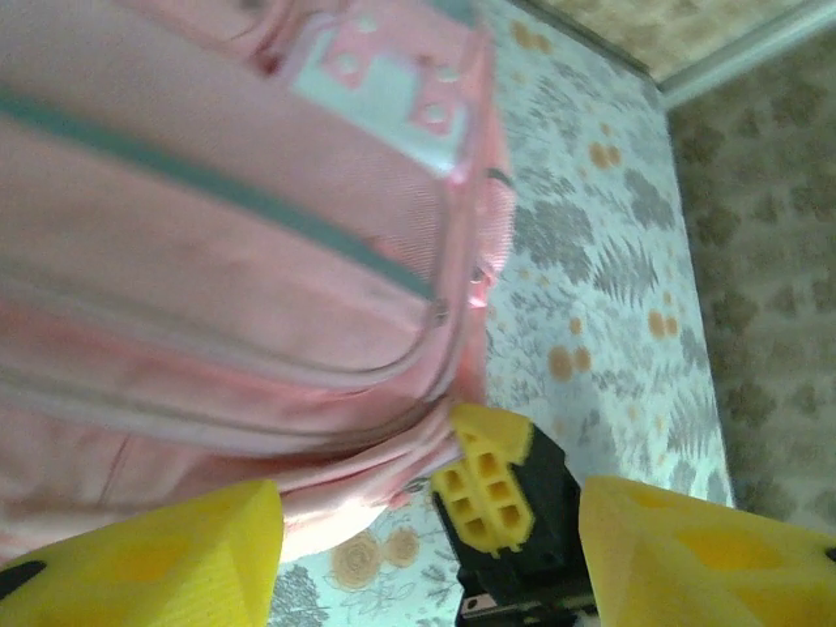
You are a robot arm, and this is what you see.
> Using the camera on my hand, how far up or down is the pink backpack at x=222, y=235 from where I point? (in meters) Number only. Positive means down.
-0.011
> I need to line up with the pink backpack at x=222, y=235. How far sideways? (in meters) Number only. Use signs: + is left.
0.083
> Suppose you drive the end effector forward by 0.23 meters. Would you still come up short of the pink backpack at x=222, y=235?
No.
